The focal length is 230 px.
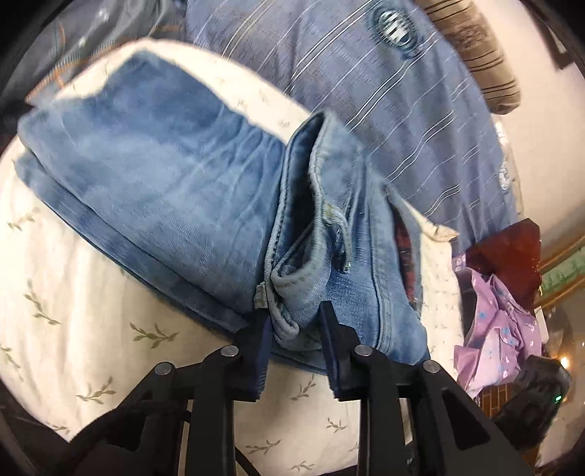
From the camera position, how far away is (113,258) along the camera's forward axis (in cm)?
9.7

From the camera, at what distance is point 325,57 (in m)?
0.32

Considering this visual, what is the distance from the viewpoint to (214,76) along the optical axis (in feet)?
0.76

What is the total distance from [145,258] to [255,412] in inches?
4.55

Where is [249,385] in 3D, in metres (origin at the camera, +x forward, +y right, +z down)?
(0.064, -0.015, 0.045)

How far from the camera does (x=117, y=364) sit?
0.08 meters

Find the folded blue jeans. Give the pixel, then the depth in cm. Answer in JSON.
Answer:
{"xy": [165, 190], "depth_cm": 12.1}

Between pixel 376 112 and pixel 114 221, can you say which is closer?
pixel 114 221

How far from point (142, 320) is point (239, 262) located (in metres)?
0.07

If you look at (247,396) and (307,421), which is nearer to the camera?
(247,396)

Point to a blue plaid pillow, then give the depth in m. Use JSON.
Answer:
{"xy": [384, 92], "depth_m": 0.372}

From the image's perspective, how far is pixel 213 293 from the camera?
0.403 feet

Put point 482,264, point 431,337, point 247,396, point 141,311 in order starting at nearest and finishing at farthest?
point 247,396
point 141,311
point 431,337
point 482,264

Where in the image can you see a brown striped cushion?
(475, 55)

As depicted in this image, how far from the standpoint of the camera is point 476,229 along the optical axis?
604mm

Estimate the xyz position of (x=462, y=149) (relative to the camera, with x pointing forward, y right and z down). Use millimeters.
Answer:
(437, 447, -263)

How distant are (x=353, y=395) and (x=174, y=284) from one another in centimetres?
10.5

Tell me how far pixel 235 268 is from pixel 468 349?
0.55m

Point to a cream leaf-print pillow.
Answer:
(73, 293)

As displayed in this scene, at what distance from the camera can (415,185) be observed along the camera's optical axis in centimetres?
50.3

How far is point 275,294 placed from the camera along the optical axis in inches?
4.60
